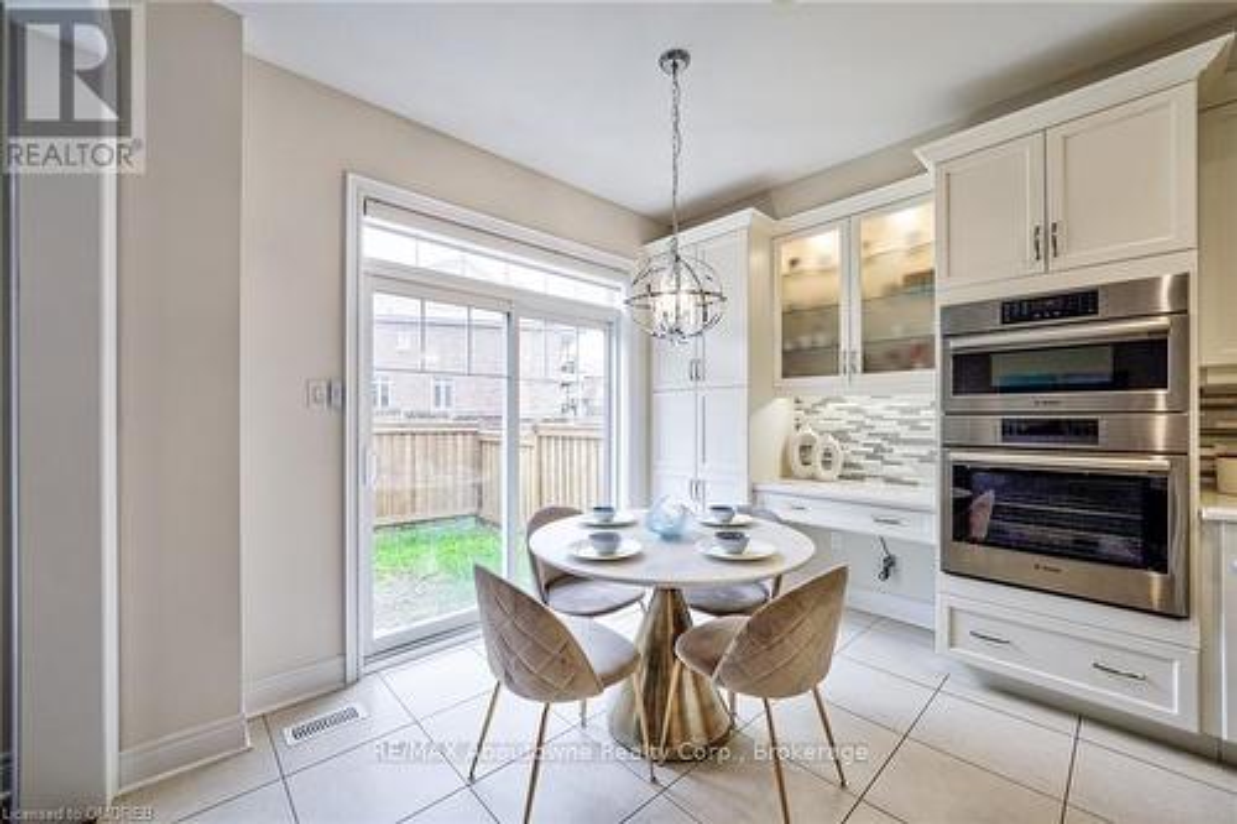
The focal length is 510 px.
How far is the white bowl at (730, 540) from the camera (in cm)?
178.2
